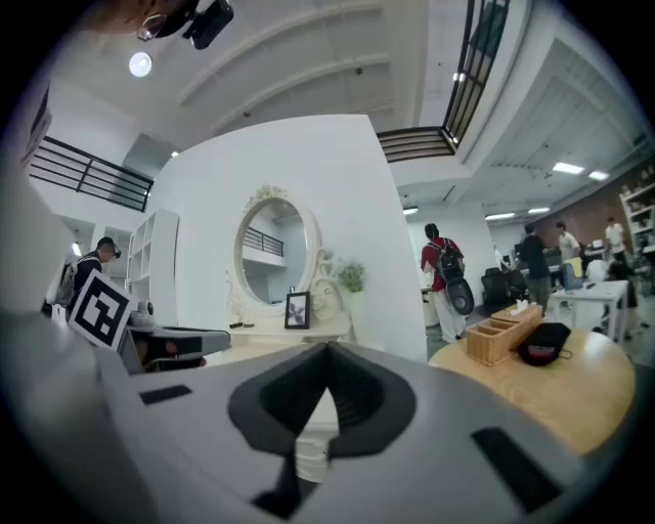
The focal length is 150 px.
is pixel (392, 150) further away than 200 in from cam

No

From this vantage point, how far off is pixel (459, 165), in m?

1.867 m

